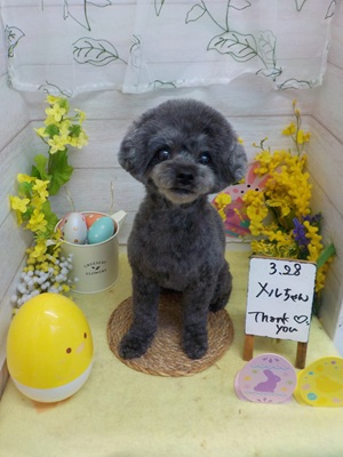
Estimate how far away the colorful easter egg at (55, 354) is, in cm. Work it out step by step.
Endpoints: (49, 292), (49, 402)
Physical size ~ 16.2 cm
Size in pixels = 402 - 292 = 110 px
Focal length ~ 400 px
Depth = focal length * physical size / size in pixels = 400 * 16.2 / 110 = 58.9 cm
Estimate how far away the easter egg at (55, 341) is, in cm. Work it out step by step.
Endpoints: (50, 292), (50, 403)
Physical size ~ 16.2 cm
Size in pixels = 403 - 292 = 111 px
Depth = focal length * physical size / size in pixels = 400 * 16.2 / 111 = 58.4 cm
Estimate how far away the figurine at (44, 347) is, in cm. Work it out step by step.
Endpoints: (49, 292), (49, 402)
Physical size ~ 16.1 cm
Size in pixels = 402 - 292 = 110 px
Depth = focal length * physical size / size in pixels = 400 * 16.1 / 110 = 58.5 cm
